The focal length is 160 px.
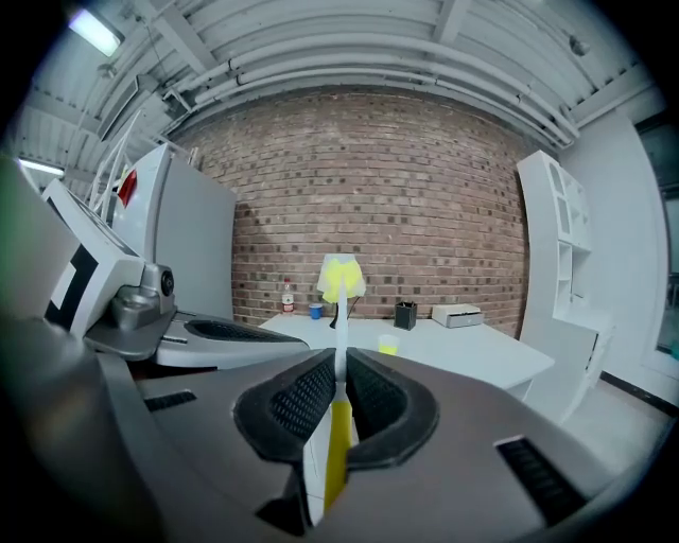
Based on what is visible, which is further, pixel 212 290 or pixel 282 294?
pixel 282 294

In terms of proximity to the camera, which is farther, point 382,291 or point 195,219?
point 382,291

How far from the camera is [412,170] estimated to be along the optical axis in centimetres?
86.5

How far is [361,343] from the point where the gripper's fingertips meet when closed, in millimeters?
568

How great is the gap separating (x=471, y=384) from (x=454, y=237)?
107.0 centimetres

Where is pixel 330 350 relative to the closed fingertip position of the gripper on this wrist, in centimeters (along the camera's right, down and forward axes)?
(-0.1, 0.3, -0.2)

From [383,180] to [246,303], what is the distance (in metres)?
1.162

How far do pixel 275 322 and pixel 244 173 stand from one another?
102.2 cm

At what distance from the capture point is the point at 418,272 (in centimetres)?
88.8

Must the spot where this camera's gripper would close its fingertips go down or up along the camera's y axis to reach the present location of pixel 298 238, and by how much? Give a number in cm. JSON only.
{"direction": "up", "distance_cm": 24.0}

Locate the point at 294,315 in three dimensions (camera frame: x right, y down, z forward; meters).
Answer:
(-0.286, 0.275, 0.923)

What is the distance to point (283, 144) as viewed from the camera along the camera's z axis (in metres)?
0.904

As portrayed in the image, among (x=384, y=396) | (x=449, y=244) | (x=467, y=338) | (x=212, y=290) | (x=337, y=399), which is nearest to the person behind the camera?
(x=384, y=396)

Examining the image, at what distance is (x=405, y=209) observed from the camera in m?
0.879

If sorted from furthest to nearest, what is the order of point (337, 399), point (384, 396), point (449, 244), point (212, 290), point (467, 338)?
point (449, 244)
point (212, 290)
point (467, 338)
point (337, 399)
point (384, 396)

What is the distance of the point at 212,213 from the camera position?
0.694 metres

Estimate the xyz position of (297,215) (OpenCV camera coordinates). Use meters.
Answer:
(-0.266, -0.323, 0.916)

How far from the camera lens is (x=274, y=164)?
0.913 meters

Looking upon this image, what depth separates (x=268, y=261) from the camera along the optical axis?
0.936 meters

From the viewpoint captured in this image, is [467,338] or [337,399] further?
[467,338]

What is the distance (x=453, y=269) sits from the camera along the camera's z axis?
2.870 ft

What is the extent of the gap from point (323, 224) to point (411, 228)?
51.5cm

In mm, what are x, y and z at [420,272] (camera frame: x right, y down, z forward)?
(461, 13, 888)

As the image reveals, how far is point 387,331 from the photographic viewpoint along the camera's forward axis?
2.380ft

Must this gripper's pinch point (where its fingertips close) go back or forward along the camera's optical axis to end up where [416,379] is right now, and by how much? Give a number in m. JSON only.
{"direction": "back", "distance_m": 0.046}

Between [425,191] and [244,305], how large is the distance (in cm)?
137.1

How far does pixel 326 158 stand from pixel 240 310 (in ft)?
3.735
